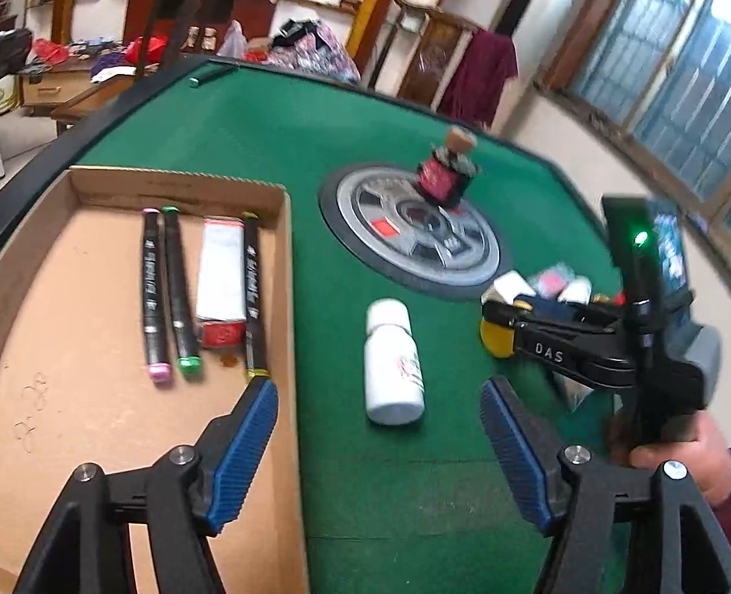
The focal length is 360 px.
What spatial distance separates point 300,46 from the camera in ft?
4.92

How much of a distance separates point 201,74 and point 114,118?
21.6 centimetres

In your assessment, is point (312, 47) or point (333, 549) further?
point (312, 47)

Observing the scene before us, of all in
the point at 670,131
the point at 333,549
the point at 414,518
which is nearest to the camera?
the point at 333,549

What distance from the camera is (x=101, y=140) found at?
1.011 feet

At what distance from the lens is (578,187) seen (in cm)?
143.3

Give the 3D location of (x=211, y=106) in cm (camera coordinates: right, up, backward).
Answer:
(-22.1, 26.7, -42.6)

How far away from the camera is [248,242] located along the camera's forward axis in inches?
9.46

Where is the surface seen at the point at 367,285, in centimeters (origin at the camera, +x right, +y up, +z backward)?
(0.2, 0.9, -29.1)

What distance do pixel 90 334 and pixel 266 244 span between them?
0.503 feet

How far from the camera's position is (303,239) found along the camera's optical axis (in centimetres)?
30.3

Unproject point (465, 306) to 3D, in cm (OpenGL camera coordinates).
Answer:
(8.9, -0.9, -31.2)

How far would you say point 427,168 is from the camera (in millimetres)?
398

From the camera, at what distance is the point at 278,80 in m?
0.57

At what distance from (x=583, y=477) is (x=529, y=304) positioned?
9.11 inches

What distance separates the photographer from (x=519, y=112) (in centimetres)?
183.5

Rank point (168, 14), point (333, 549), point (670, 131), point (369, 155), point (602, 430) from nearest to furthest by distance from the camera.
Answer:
point (333, 549)
point (602, 430)
point (369, 155)
point (670, 131)
point (168, 14)

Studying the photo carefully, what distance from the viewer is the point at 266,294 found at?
246 mm

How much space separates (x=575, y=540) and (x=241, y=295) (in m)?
0.20

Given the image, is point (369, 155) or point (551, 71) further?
point (551, 71)

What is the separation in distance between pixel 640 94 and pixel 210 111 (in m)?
1.76

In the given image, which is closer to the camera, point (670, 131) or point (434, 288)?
point (434, 288)

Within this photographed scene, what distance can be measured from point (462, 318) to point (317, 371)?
0.14 metres
